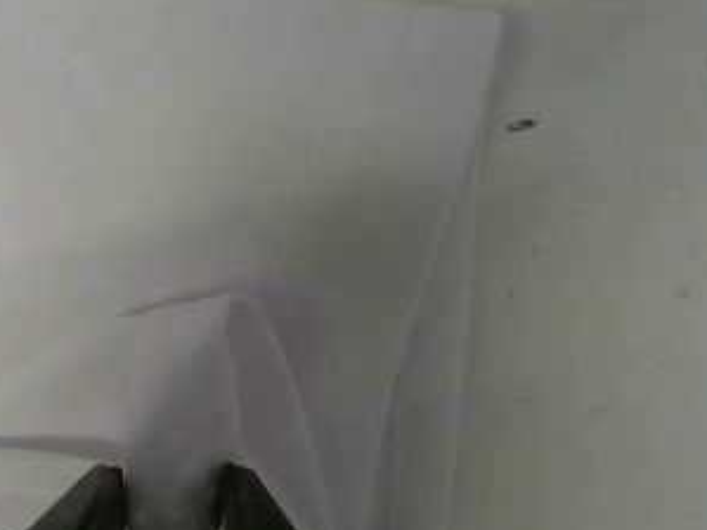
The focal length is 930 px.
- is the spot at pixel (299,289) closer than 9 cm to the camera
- no
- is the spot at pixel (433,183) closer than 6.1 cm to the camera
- no
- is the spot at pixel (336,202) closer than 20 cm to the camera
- yes
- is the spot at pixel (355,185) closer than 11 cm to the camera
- no
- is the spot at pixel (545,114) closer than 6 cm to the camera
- no
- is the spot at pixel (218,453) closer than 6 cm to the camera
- no
